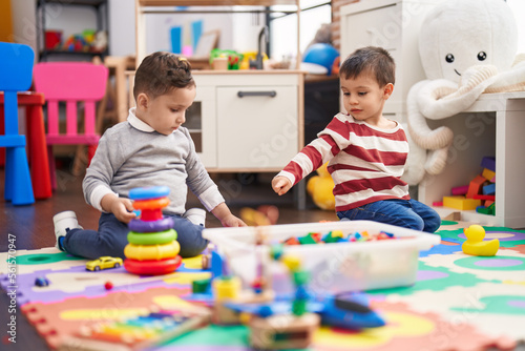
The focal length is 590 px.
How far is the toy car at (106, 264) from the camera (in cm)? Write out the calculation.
Opposite edges: (85, 266), (122, 259)
Real size ≈ 7.6 cm
Apparent size = √((122 - 85)² + (266 - 259)²) = 38 px
Depth = focal length · real size / apparent size = 590 · 7.6 / 38 = 118.0 cm
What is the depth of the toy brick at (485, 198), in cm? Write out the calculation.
Opposite edges: (472, 197), (495, 198)
Real size ≈ 7.3 cm
Apparent size = √((495 - 472)² + (198 - 197)²) = 23 px
Depth = focal length · real size / apparent size = 590 · 7.3 / 23 = 187.3 cm
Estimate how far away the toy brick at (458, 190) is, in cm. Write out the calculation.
Opposite edges: (451, 190), (467, 190)
Real size ≈ 6.0 cm
Apparent size = 467 - 451 = 16 px
Depth = focal length · real size / apparent size = 590 · 6.0 / 16 = 221.2 cm
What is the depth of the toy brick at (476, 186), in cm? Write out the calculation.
Opposite edges: (480, 175), (468, 198)
Real size ≈ 9.0 cm
Apparent size = √((480 - 468)² + (198 - 175)²) = 26 px
Depth = focal length · real size / apparent size = 590 · 9.0 / 26 = 204.2 cm
